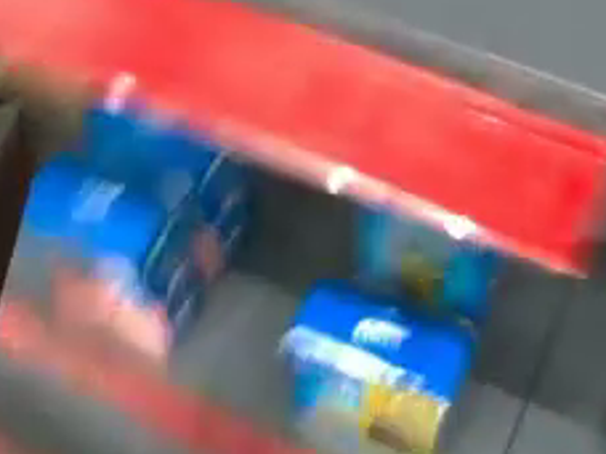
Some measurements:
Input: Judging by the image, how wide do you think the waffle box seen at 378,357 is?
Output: about 0.094m
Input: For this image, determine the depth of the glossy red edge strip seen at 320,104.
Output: about 0.245m
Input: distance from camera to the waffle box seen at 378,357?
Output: about 0.454m
